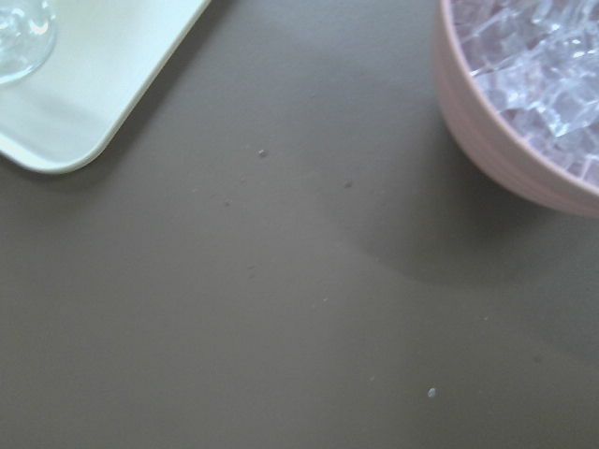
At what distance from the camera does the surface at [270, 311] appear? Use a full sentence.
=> The z-distance from the camera to the surface at [270, 311] is 26.4 centimeters.
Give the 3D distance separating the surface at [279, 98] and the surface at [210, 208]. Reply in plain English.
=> Straight-line distance, the surface at [279, 98] to the surface at [210, 208]: 8.3 centimeters.
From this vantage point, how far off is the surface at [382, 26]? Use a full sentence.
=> The surface at [382, 26] is at a depth of 29.5 centimeters.
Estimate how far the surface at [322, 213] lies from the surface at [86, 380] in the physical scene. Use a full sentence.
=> The segment joining the surface at [86, 380] and the surface at [322, 213] has a length of 17.0 centimeters.
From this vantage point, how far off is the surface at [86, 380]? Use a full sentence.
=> The surface at [86, 380] is at a depth of 25.2 centimeters.
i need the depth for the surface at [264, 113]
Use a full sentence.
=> The z-distance from the camera to the surface at [264, 113] is 27.8 centimeters.
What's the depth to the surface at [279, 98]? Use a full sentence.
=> The z-distance from the camera to the surface at [279, 98] is 28.0 centimeters.
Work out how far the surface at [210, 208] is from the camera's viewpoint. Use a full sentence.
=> The camera sees the surface at [210, 208] at a depth of 27.2 centimeters.
